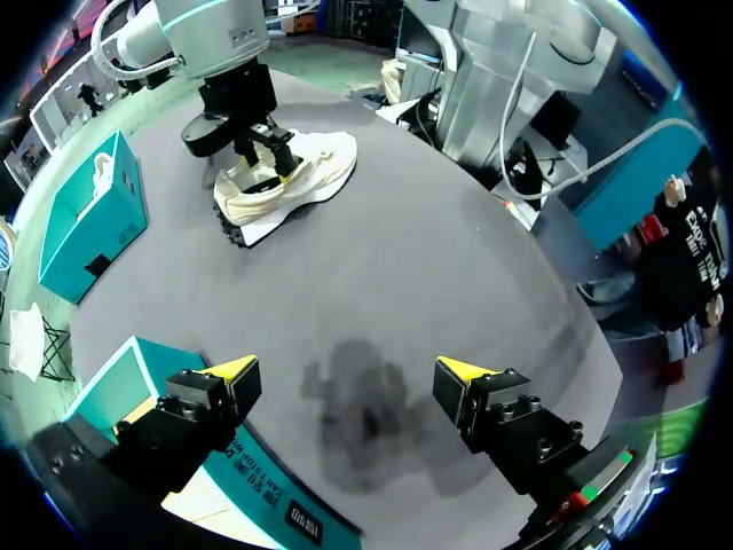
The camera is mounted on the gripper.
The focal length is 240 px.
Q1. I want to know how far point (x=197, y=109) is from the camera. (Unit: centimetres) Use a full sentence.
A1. Measured from the camera, point (x=197, y=109) is 56.1 cm away.

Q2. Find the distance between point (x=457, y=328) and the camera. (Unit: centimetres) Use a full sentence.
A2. Point (x=457, y=328) sits 33.5 cm from the camera.

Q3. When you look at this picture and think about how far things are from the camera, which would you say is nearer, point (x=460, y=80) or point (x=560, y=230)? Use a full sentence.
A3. When point (x=460, y=80) and point (x=560, y=230) are compared by distance to the camera, the closer is point (x=460, y=80).

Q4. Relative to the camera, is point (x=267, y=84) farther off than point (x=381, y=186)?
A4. No

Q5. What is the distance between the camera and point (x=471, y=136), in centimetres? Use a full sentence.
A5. In camera coordinates, point (x=471, y=136) has a depth of 65.8 cm.

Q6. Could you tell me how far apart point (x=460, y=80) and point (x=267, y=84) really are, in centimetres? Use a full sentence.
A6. As the crow flies, point (x=460, y=80) to point (x=267, y=84) is 69.1 cm.

